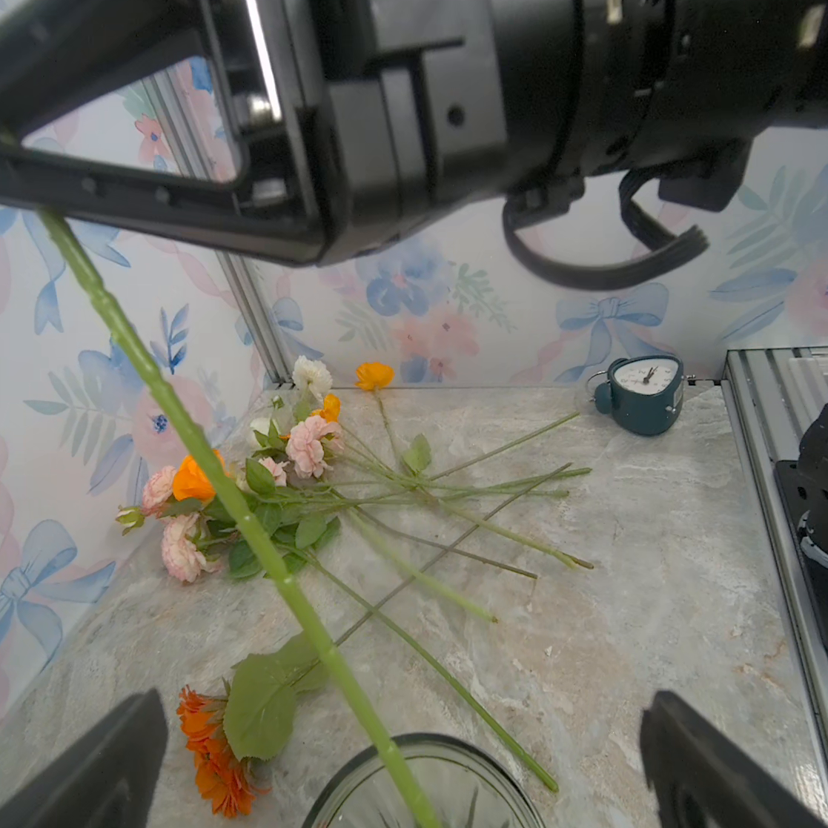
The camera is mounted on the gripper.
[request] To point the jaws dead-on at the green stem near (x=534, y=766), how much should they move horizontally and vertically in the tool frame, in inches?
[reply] To center the green stem near (x=534, y=766) on the tool axis, the gripper moves 3.9 inches right and 11.4 inches down.
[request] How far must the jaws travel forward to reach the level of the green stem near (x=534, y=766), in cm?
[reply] The gripper's remaining advance to be level with the green stem near (x=534, y=766) is 16.3 centimeters.
